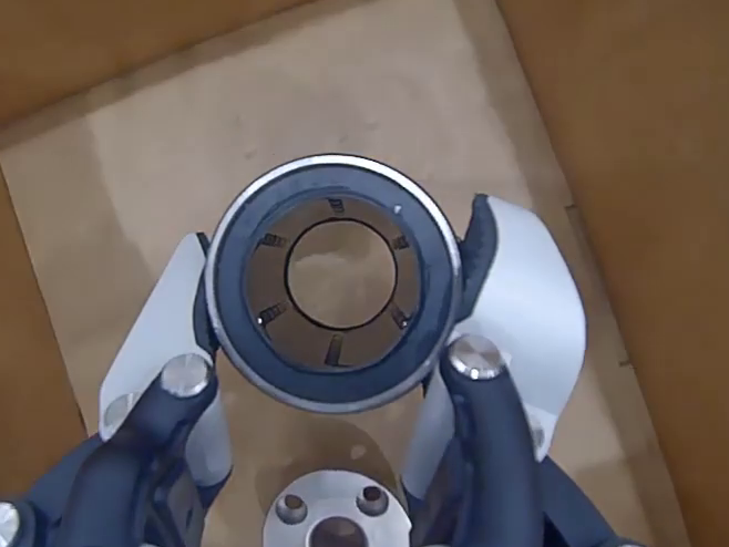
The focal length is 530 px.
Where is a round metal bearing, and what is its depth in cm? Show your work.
Position in the image: (359, 348)
Edges: (274, 397), (389, 168)
Size in the image = sqrt((389 - 274)^2 + (397 - 168)^2) = 256 px
Real size: about 5.2 cm
Depth = focal length * real size / size in the image = 530 * 5.2 / 256 = 10.8 cm
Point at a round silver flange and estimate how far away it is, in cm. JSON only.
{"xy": [335, 527], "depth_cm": 19.2}
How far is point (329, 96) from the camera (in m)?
0.210
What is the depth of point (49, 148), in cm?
22.4
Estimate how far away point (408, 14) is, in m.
0.205
